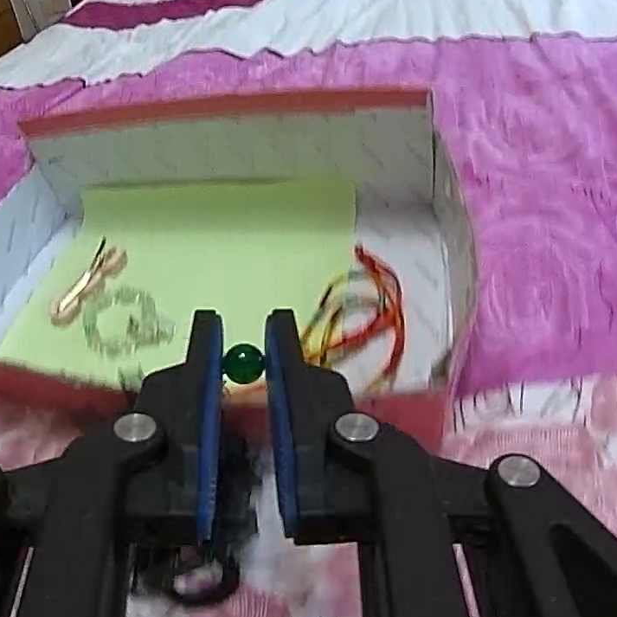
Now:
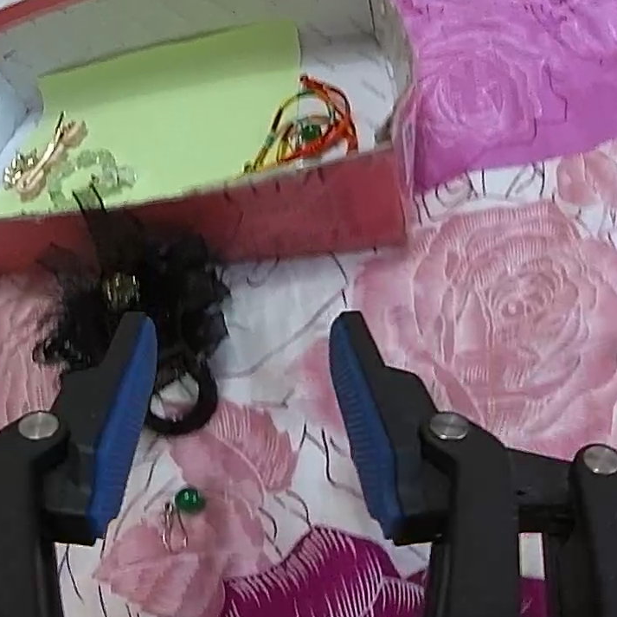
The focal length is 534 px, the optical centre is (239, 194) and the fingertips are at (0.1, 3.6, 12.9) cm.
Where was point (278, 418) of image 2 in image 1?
[295, 611]
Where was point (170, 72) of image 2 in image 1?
[220, 213]
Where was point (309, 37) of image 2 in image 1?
[366, 199]
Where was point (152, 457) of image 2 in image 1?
out of view
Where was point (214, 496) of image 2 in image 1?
out of view
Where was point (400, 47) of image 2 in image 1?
[462, 239]
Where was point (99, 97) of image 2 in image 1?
[144, 224]
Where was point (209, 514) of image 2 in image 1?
out of view
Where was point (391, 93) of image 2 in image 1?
[443, 283]
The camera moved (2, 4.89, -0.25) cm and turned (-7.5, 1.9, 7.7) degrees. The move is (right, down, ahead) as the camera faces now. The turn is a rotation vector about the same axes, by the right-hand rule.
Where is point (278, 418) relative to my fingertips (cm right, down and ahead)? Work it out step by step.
Match in image 1: (295, 611)
Lens distortion: too large to triangulate
Depth by eye ≈ 16.8 cm
Right of the camera ≈ 1.3 cm
Down from the camera ≈ 7.5 cm
Offset = (right, down, depth) − fingertips = (1.3, 7.5, 16.8) − (0.1, 3.6, 12.9) = (1.2, 3.9, 3.9) cm
Between the fingers? no
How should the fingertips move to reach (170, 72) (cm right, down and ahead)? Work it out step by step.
Match in image 1: (220, 213)
Lens distortion: small
Without the rotation = (220, 213) rotated by (7.5, -1.9, -7.7) degrees = (200, 147)
Parallax in y = 147 − 72 = 75 px
Pixels from centre = 147 − 194 = -47 px
Depth = (focal length × move down − pixels from centre × move ahead) ÷ parallax = (534 × 4.89 − (-47) × (-0.25)) ÷ 75 = (2611.26 − 11.75) ÷ 75 = 2599.51 ÷ 75 = 34.7 cm
Right of the camera ≈ -4.6 cm
Down from the camera ≈ -8.1 cm
Offset = (right, down, depth) − fingertips = (-4.6, -8.1, 34.7) − (0.1, 3.6, 12.9) = (-4.7, -11.7, 21.8) cm
Between the fingers? no
